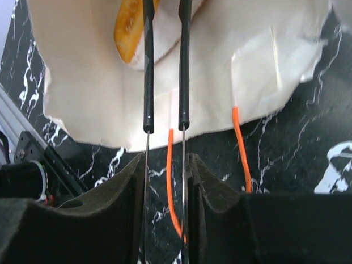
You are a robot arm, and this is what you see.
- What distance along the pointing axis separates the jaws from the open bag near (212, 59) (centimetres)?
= 11.1
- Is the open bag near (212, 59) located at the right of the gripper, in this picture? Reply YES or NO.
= YES
